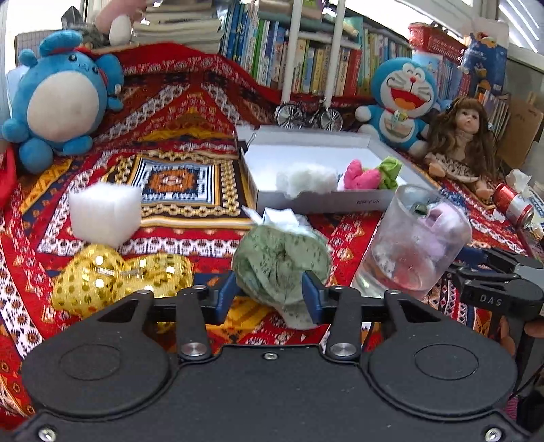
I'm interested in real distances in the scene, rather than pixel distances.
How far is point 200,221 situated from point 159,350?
224mm

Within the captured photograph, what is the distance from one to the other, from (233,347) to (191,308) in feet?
0.093

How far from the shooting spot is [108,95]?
408mm

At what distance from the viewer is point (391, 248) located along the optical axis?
171mm

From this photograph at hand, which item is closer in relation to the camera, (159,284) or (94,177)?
(159,284)

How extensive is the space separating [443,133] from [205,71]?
0.560 metres

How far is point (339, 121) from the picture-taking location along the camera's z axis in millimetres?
600

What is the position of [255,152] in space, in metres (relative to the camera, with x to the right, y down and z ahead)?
(-0.026, -0.108, 0.432)

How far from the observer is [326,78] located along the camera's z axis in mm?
567

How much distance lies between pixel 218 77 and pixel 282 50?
6.95 inches

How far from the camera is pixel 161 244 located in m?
0.236

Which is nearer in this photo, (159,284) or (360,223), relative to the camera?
(159,284)

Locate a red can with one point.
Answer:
(513, 204)

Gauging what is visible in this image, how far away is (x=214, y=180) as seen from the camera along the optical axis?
344mm

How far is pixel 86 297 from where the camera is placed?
0.135 m

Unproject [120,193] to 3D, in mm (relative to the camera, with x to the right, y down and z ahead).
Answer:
(-145, -20, 214)

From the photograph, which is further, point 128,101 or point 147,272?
point 128,101

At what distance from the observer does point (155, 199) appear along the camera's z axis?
0.293m
